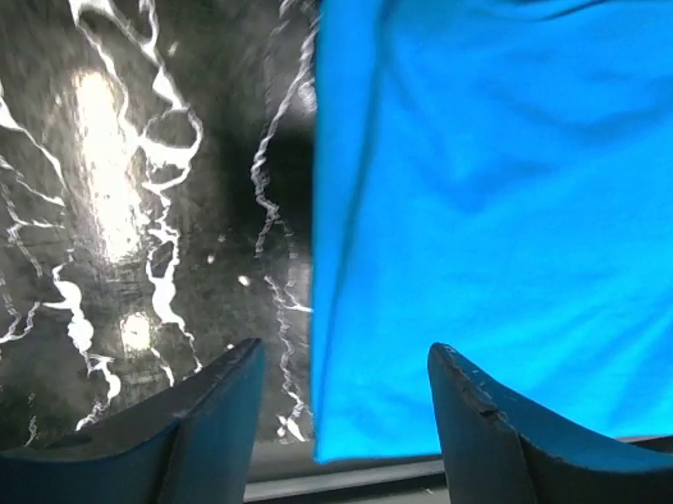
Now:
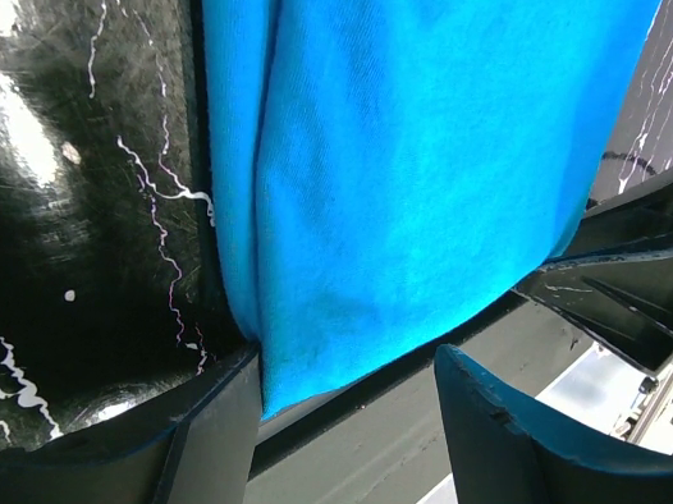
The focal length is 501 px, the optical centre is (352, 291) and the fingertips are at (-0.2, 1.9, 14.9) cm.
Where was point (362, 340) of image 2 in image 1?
[405, 423]
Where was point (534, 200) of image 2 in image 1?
[616, 358]
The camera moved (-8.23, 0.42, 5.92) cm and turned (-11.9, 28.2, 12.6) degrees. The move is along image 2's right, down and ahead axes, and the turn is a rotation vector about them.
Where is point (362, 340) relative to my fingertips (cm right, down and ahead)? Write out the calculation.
Match in image 1: (405, 423)
Lens distortion: small
Without the rotation = (405, 423) rotated by (11.9, -28.2, -12.6) degrees = (169, 333)
Disparity in x = 169 − 362 = -193 px
Pixels from centre = 169 − 352 = -183 px
Depth = (focal length × move right − pixels from centre × move ahead) ÷ disparity = (501 × (-8.23) − (-183) × 5.92) ÷ (-193) = (-4123.23 − (-1083.36)) ÷ (-193) = -3039.87 ÷ (-193) = 15.8 cm
Right of the camera = (x − centre x) × depth ÷ focal length = (362 − 352) × 15.8 ÷ 501 = 0.3 cm
Down from the camera = (y − centre y) × depth ÷ focal length = (340 − 291) × 15.8 ÷ 501 = 1.5 cm
Offset = (right, down, depth) − fingertips = (0.3, 1.5, 15.8) − (-0.2, 1.9, 14.9) = (0.5, -0.4, 0.9) cm
Between the fingers? maybe
